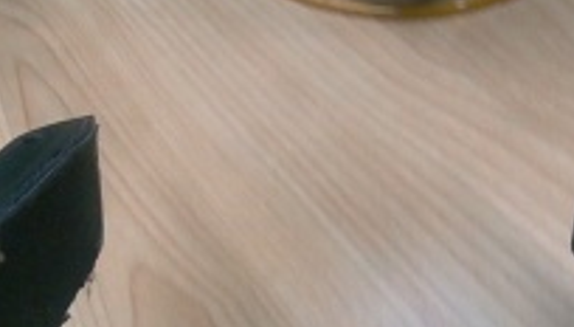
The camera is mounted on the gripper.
Is the point at 125,232 nearer than 40 cm to the camera or not?
yes
what is distance of the point at 46,69 to the camera
The camera depth at the point at 46,69 is 22.6 cm.
am i right that the point at 533,1 is further from camera than the point at 195,286
yes
quick q: the point at 74,18 under 60 cm from the cam?
yes
Camera-to-point at 566,52 range?
Along the camera's viewing axis, the point at 566,52 is 22.6 cm out.
How far would I have to move to get from the point at 384,91 to the point at 533,1 in a straight line?
The vector from the point at 384,91 to the point at 533,1 has a length of 8.4 cm.
I want to know how far the point at 384,91 is from the camera.
The picture puts the point at 384,91 at a depth of 21.5 cm.
